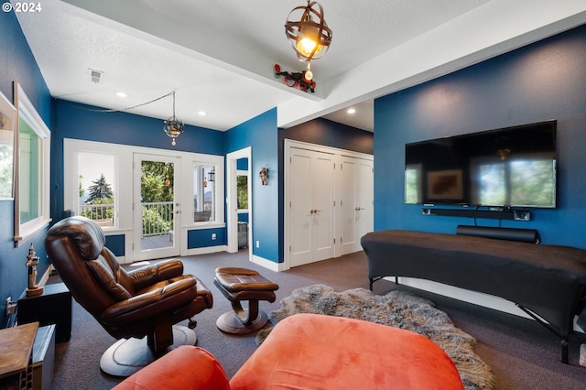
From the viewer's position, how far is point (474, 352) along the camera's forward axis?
76.0 inches

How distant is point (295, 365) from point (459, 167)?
104 inches

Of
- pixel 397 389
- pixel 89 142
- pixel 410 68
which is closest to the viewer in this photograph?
pixel 397 389

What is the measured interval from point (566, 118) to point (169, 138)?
559 cm

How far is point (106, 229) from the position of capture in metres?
4.30

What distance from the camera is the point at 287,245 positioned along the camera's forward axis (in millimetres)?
4254

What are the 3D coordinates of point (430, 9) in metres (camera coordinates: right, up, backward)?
(1.14, 1.53, -2.04)

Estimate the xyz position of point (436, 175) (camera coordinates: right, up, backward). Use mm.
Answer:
(1676, 230, -2885)

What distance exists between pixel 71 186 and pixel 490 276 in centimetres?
567

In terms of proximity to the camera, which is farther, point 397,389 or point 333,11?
point 333,11

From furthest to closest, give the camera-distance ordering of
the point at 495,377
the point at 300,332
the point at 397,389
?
the point at 495,377, the point at 300,332, the point at 397,389

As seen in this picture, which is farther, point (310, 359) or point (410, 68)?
point (410, 68)

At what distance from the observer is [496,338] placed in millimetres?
2129

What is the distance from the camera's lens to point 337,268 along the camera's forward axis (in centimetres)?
420

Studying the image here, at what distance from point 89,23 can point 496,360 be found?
433 cm

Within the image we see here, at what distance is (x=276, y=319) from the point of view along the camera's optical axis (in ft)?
7.98

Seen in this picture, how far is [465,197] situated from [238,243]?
4.55m

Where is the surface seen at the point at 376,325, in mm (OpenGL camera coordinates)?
(482, -751, -1420)

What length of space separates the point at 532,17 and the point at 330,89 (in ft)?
6.33

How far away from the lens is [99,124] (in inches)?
166

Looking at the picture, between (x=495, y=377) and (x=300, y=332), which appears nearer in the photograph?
(x=300, y=332)

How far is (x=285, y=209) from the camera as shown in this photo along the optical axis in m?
4.24

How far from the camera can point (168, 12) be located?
2043 millimetres
